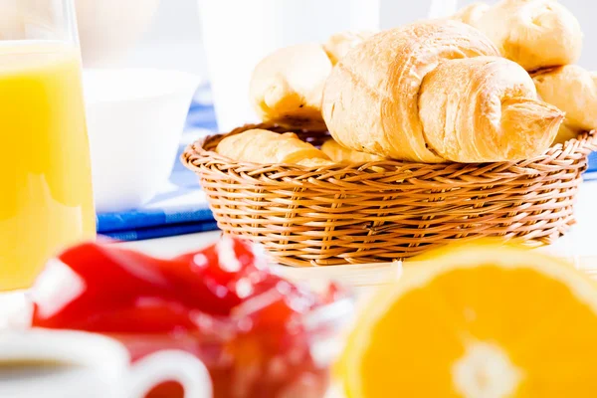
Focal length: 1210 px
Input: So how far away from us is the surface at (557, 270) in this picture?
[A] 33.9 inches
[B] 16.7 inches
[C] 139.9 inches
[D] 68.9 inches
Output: B
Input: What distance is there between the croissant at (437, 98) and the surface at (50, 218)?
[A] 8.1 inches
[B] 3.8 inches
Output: A
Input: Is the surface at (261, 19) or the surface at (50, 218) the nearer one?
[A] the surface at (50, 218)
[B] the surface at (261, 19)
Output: A
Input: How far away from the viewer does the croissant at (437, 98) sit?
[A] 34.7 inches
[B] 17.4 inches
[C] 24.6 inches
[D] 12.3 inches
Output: C
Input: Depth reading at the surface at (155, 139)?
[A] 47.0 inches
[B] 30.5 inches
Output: B
